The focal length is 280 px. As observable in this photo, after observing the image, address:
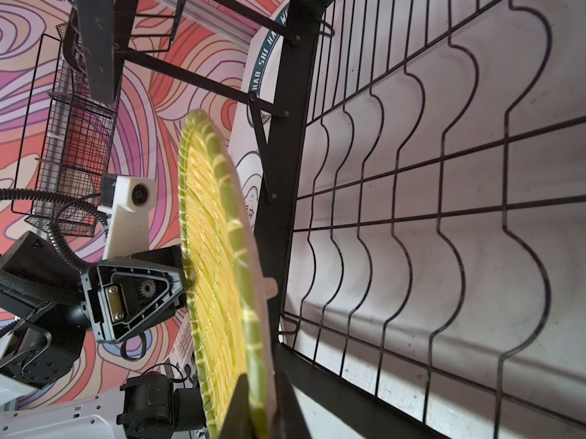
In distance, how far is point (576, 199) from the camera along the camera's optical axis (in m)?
0.146

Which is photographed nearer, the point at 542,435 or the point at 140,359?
the point at 542,435

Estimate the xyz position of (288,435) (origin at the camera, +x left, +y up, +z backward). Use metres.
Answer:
(0.001, -0.048, -0.066)

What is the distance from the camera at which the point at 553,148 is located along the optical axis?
0.156 m

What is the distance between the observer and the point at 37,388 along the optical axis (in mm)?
285

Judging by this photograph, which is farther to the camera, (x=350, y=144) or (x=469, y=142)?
(x=350, y=144)

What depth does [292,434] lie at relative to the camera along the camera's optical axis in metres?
0.066

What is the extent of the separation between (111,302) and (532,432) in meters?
0.273

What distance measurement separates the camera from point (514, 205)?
16.2 centimetres

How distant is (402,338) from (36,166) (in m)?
0.753

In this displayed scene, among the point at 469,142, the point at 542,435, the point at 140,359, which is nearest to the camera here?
the point at 542,435

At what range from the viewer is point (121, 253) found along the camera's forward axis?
25.7 centimetres

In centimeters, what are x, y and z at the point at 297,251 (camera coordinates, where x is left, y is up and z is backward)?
(-0.3, -3.5, -32.8)

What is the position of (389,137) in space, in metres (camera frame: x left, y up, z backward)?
(-0.075, 0.061, -0.239)

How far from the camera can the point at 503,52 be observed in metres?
0.183

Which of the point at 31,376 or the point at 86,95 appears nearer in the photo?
the point at 31,376

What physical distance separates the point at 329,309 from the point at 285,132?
198mm

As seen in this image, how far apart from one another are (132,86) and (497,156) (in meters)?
0.739

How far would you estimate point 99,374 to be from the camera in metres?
0.657

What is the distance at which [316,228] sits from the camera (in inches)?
11.97

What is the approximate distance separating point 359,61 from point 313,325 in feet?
0.821

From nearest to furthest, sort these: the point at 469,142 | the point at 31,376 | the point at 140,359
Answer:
1. the point at 469,142
2. the point at 31,376
3. the point at 140,359

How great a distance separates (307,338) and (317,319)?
2.3cm
